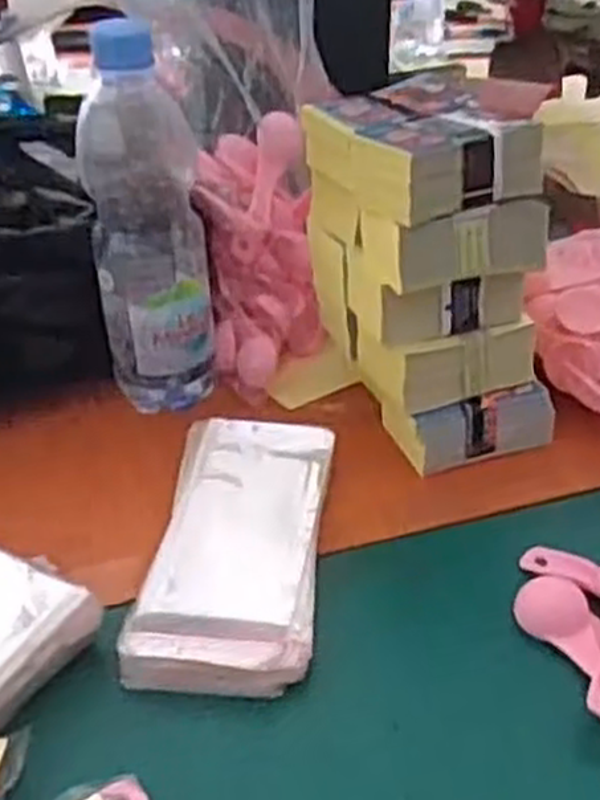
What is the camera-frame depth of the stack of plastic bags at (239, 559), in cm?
54.6
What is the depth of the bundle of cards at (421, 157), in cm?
60.4
